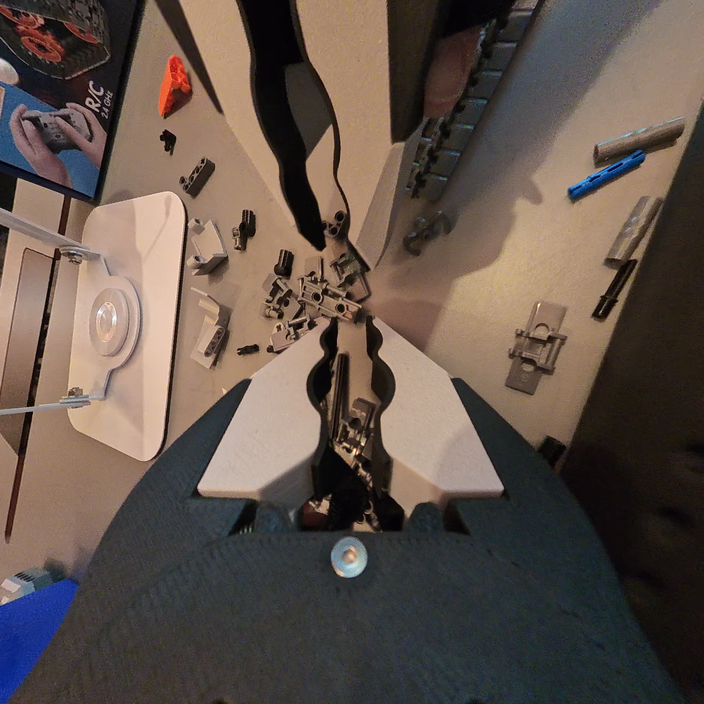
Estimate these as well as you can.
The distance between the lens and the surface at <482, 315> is 0.138 m.
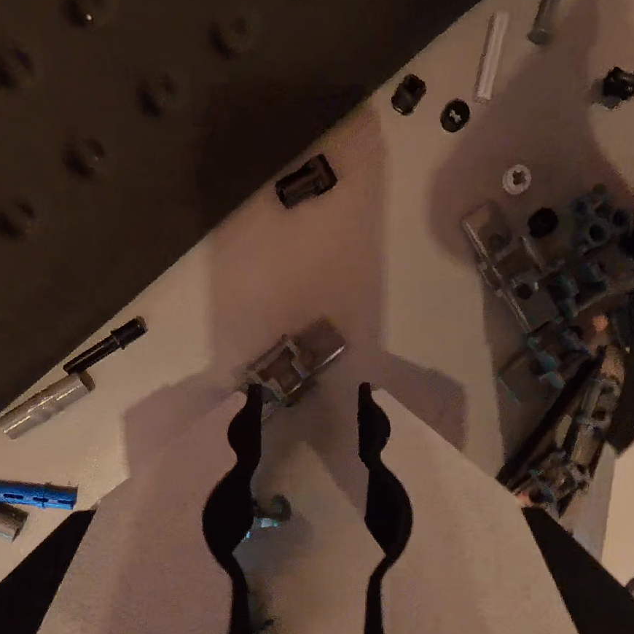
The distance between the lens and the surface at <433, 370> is 0.178 m.
